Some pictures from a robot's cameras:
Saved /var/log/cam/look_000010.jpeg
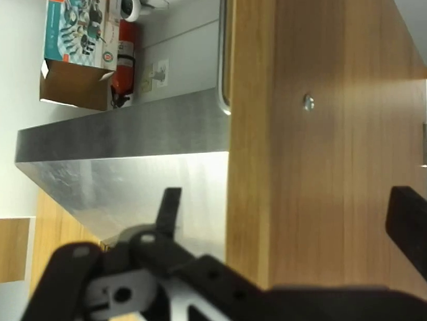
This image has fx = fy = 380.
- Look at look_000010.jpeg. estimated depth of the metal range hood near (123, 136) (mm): 564
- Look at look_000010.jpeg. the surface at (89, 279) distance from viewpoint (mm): 99
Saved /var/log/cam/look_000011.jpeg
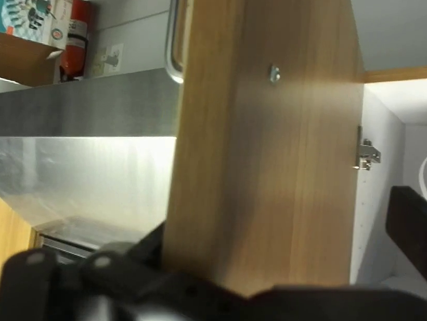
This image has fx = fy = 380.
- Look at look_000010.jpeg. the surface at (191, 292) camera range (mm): 88
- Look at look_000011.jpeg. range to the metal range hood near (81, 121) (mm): 485
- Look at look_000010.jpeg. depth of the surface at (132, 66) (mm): 1555
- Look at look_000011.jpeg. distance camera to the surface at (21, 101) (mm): 591
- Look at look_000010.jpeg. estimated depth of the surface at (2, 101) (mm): 1466
